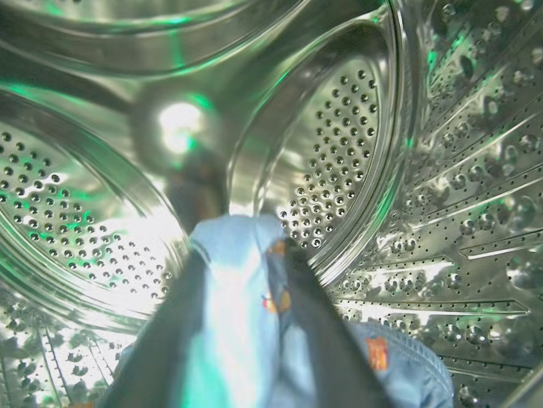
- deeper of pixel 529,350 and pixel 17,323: pixel 17,323
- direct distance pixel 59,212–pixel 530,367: 459 mm
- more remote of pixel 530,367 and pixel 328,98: pixel 328,98
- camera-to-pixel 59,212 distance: 322 mm
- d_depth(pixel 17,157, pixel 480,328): 67 mm
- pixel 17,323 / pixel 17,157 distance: 183 mm
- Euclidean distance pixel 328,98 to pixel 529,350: 282 mm
